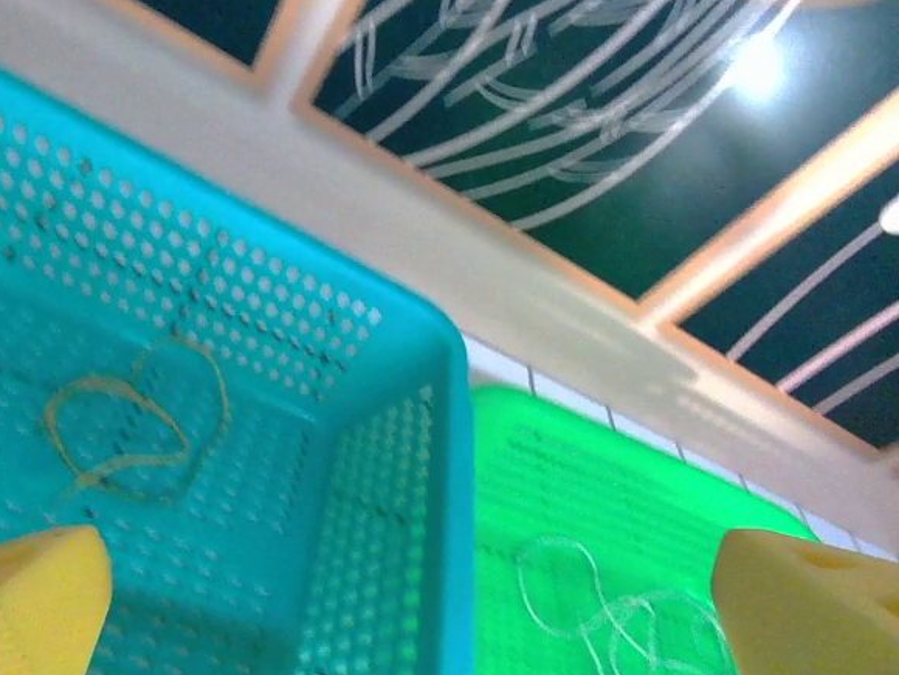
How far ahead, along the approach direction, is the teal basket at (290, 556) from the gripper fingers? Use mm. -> 173 mm.
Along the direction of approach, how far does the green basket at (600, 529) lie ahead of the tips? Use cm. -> 26.8 cm.
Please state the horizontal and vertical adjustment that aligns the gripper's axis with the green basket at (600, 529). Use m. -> Right: 0.143 m, then down: 0.253 m.
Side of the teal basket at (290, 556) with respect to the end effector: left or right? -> Left.
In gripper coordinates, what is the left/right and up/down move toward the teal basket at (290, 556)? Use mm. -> Left: 61 mm, then down: 181 mm.
